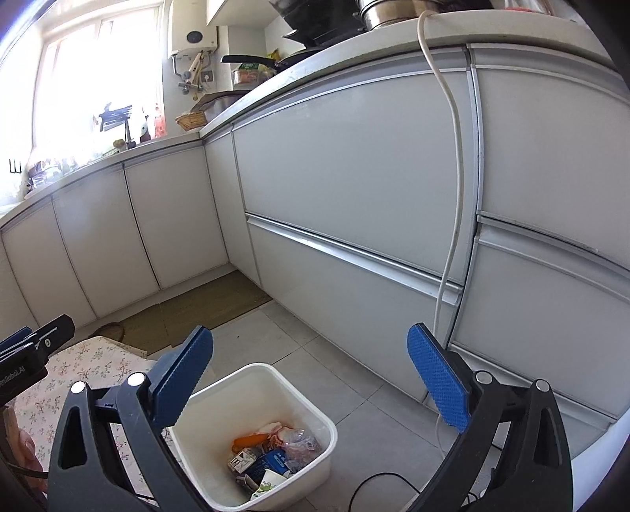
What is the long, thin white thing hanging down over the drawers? A cable
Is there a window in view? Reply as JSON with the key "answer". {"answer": "yes"}
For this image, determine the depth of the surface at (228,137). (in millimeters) About 742 millimetres
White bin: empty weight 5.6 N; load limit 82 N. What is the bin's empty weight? The bin's empty weight is 5.6 N.
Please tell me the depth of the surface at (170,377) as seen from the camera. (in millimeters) About 67 millimetres
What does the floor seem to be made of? Grey tiles
